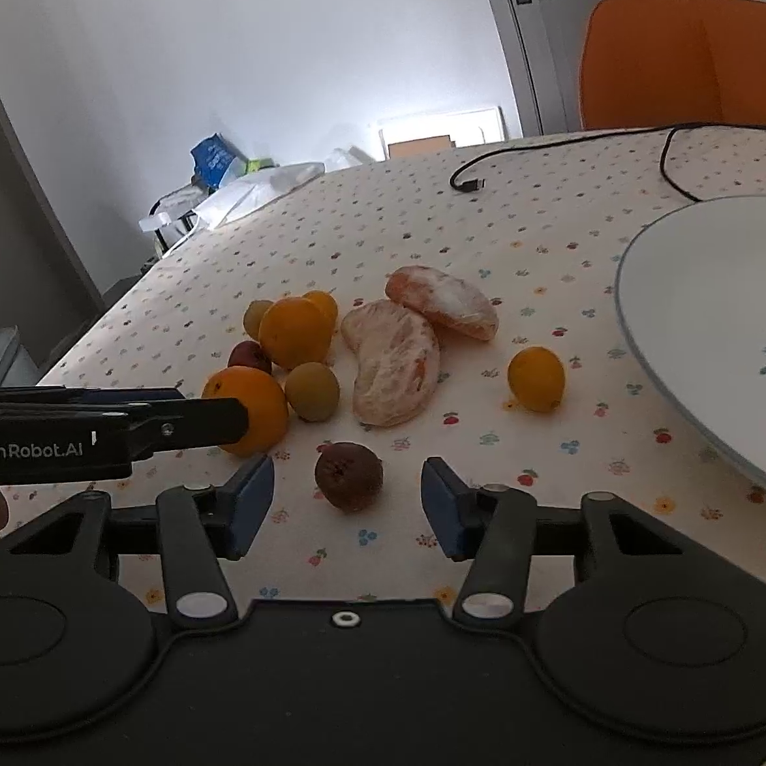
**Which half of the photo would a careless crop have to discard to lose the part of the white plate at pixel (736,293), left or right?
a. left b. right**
b.

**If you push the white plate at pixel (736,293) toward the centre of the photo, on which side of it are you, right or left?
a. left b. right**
b.

